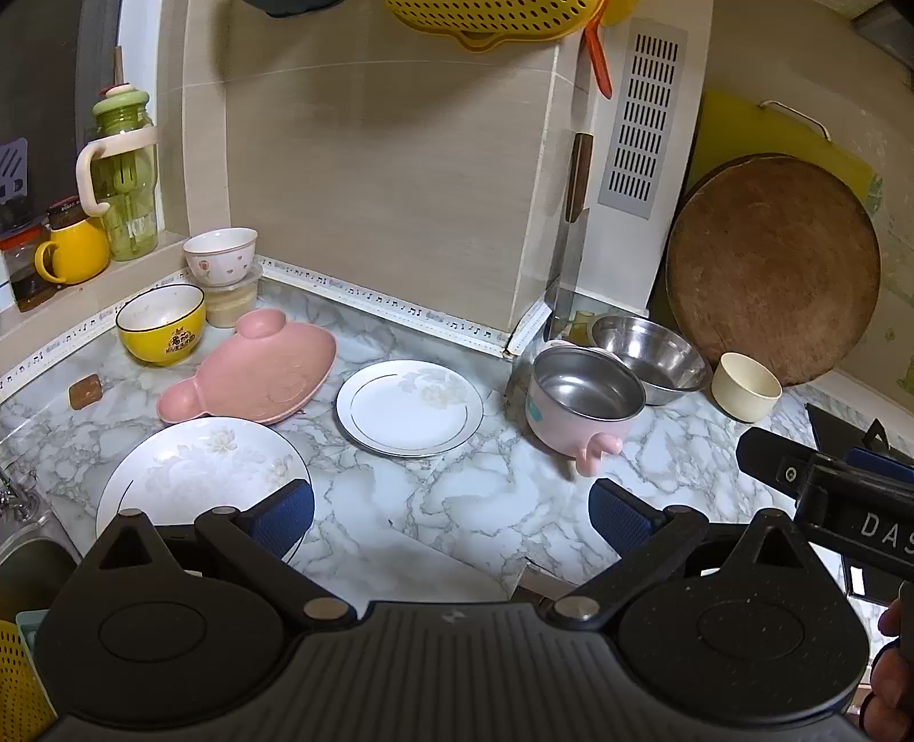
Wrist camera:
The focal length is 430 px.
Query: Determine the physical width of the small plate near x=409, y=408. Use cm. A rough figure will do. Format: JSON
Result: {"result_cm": 16}
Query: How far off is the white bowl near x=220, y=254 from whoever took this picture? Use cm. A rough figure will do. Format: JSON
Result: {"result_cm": 48}
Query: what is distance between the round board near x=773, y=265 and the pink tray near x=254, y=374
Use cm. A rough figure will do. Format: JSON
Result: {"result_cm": 73}
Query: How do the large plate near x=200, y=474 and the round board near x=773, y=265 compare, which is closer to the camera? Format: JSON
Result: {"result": "large plate"}
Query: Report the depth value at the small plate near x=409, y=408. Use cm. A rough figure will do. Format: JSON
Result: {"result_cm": 47}
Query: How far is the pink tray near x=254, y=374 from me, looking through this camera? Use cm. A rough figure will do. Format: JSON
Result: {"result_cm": 48}
